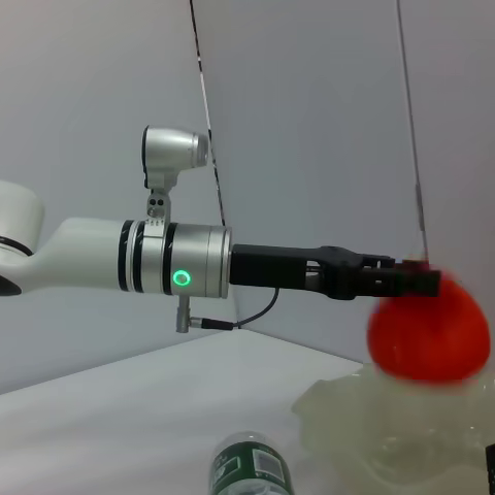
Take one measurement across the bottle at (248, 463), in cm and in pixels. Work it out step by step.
Actual size ≈ 5.3 cm
Edges: (211, 463), (285, 463)
Apparent size = 285 − 211 = 74 px
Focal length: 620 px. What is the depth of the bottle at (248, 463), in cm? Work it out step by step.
Depth = focal length × actual size / apparent size = 620 × 5.3 / 74 = 44.4 cm
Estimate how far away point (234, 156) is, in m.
0.93
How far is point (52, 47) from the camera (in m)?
0.88
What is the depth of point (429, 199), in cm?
62.0
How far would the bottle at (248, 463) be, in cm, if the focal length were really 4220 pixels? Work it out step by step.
Depth = focal length × actual size / apparent size = 4220 × 5.3 / 74 = 302.2 cm
